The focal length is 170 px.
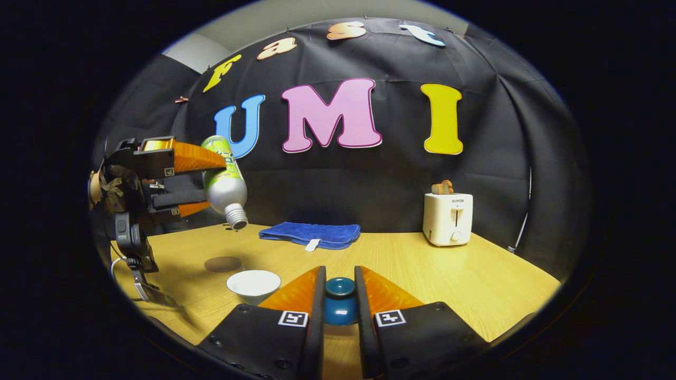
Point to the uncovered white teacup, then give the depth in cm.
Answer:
(254,283), 19.0 cm

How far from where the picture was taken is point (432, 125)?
1.563 feet

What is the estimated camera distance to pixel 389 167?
1.853 feet

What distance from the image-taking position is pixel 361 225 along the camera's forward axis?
0.65 metres

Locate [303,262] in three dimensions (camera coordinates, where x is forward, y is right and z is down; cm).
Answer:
(39.0, -9.0, 19.4)

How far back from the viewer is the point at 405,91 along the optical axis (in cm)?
47.1

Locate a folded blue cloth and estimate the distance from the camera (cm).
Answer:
(310,234), 58.7 cm

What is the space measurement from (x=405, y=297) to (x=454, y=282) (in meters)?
0.25

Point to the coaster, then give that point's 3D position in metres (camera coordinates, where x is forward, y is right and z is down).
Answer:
(223,263), at (0.314, -0.288, 0.195)

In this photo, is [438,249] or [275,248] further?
[275,248]

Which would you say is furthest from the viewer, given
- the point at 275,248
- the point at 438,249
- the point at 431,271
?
the point at 275,248

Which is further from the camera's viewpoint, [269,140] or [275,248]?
[269,140]

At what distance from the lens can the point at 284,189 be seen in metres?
0.69

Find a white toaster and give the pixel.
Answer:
[447, 217]

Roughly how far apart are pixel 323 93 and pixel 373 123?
0.24 meters

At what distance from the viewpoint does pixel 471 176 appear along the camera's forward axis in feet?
1.56

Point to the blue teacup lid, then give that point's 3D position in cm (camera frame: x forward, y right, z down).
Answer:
[339, 301], at (9.3, 0.0, 8.2)

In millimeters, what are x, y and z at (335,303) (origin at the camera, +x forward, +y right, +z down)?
(92, -2, 83)

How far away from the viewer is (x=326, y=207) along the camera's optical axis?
26.15 inches

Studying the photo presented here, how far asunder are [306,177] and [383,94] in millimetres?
464

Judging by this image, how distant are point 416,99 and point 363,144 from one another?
0.939 ft

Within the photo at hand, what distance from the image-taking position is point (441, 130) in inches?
18.47
